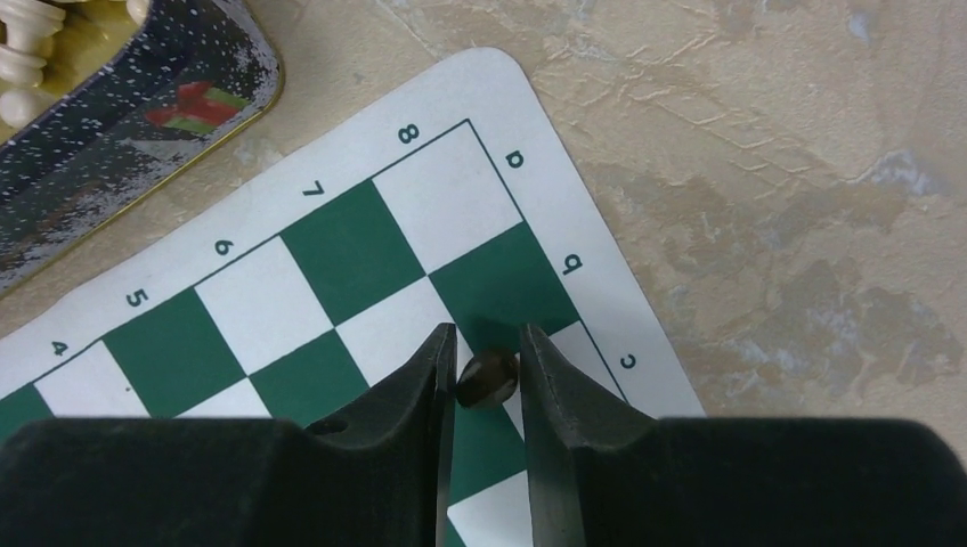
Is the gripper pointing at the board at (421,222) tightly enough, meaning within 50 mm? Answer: yes
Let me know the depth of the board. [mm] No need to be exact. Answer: 161 mm
